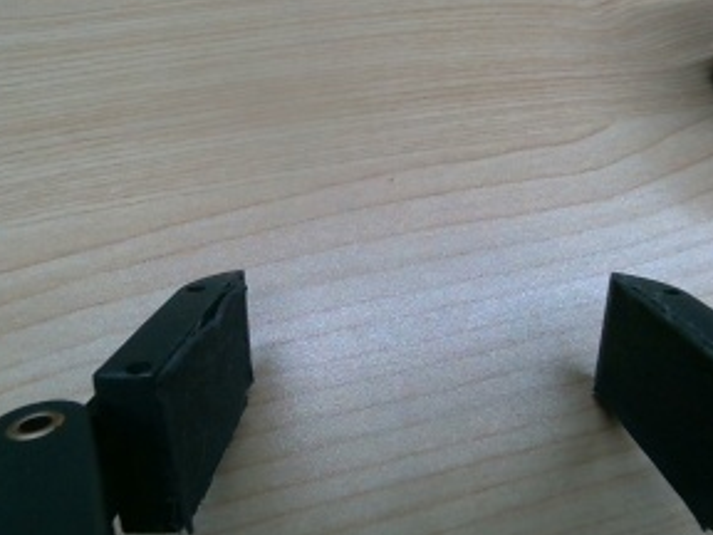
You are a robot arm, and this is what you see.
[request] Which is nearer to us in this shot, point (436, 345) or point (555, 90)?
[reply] point (436, 345)
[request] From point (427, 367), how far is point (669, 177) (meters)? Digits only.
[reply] 0.080
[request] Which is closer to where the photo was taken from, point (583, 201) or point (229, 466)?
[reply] point (229, 466)
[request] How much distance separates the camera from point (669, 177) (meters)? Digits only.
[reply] 0.131
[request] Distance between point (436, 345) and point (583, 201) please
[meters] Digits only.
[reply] 0.053
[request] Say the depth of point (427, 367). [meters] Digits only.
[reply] 0.109
